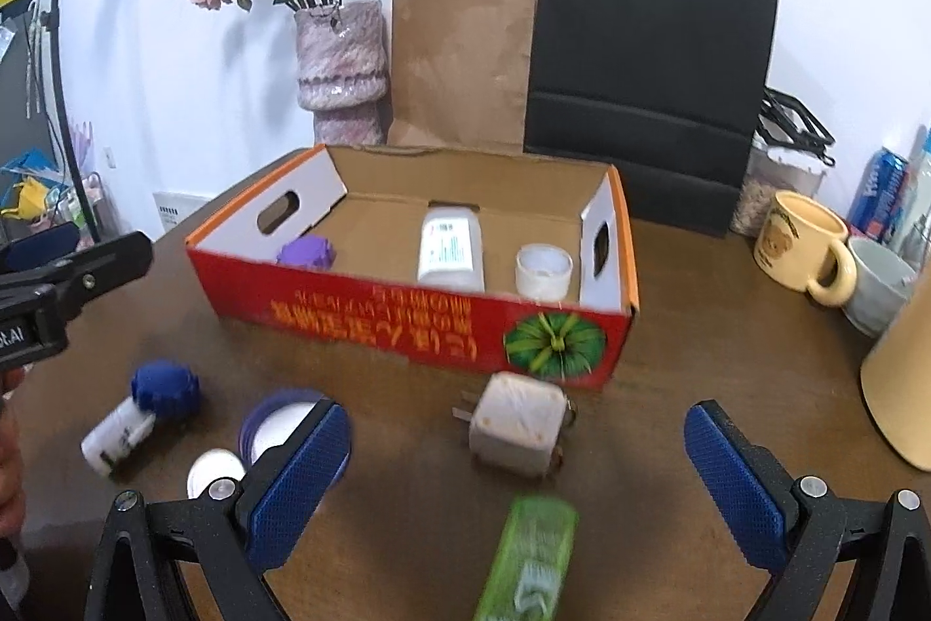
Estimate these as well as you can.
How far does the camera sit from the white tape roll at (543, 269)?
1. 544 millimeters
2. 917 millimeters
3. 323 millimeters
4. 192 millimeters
3.
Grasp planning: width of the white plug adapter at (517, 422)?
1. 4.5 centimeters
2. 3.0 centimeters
1.
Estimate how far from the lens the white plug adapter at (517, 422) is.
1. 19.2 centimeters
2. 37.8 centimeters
1.
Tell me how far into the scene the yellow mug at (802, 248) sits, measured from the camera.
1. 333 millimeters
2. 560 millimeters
1.
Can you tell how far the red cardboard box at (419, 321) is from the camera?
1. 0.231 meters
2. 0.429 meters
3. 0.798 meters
1.
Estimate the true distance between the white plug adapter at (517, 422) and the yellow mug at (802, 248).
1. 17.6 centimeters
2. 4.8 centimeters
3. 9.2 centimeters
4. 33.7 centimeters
4.
